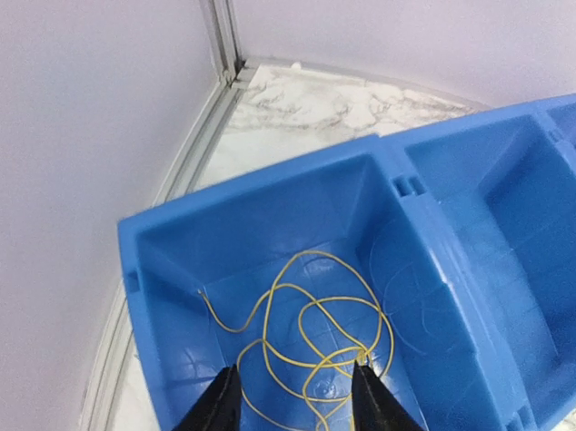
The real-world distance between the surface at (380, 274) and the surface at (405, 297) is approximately 0.035m.
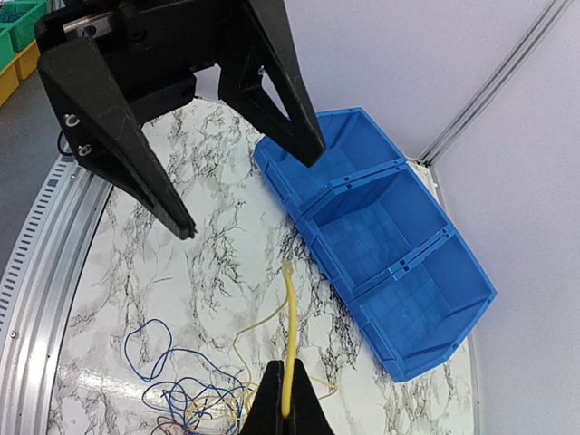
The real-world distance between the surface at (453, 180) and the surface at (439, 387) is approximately 0.506m.
